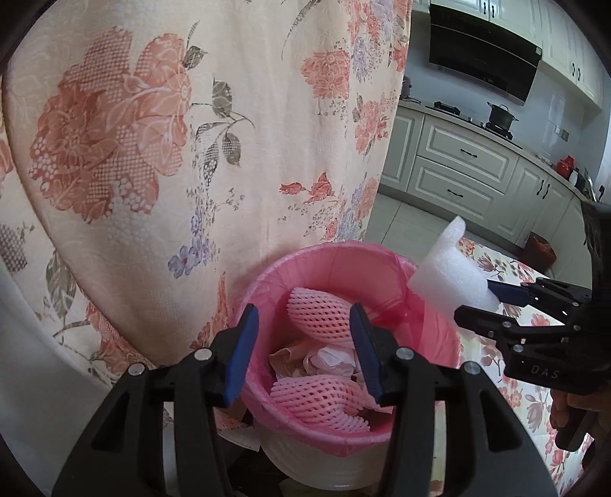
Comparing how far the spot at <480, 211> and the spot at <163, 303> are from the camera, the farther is the spot at <480, 211>.
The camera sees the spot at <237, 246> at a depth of 23.4 cm.
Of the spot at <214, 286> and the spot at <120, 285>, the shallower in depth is the spot at <120, 285>.
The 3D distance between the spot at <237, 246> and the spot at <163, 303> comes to 11.7 cm.
